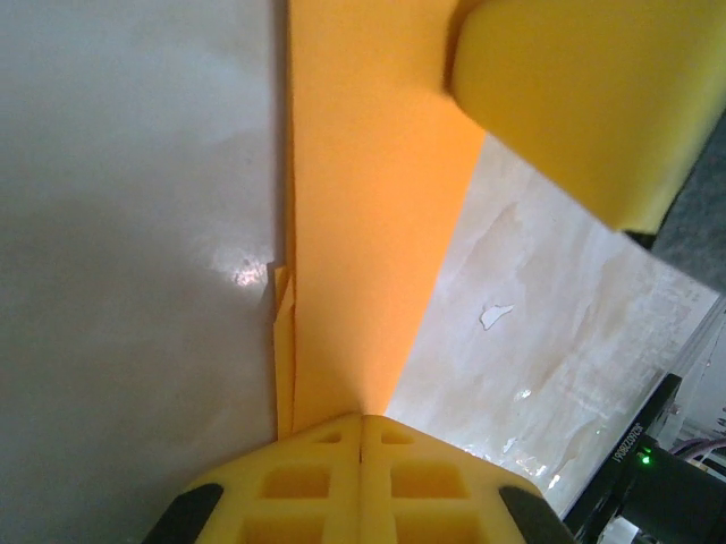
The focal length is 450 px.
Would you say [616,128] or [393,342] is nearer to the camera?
[616,128]

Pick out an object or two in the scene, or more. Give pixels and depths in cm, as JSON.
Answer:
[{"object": "orange paper", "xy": [374, 204], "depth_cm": 7.4}]

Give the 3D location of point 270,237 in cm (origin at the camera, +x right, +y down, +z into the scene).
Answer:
(-1.2, -0.5, 6.4)

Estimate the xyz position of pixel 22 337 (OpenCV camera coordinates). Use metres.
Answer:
(-0.036, 0.007, 0.047)

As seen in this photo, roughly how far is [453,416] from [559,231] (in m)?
0.061

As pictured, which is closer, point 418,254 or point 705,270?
point 705,270

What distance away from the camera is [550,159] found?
2.52 inches

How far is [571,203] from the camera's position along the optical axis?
127mm

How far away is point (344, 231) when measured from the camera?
0.235 ft

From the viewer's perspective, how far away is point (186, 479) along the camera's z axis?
69 mm

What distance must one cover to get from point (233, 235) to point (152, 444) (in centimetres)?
3.2

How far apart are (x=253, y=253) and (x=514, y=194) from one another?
68mm

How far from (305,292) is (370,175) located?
0.070 ft

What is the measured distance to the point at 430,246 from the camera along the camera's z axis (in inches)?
3.48

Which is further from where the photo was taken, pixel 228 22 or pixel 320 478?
pixel 320 478

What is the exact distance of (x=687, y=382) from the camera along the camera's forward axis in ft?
1.633

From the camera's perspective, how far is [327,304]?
0.244 feet

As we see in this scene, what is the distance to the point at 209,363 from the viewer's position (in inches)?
2.53
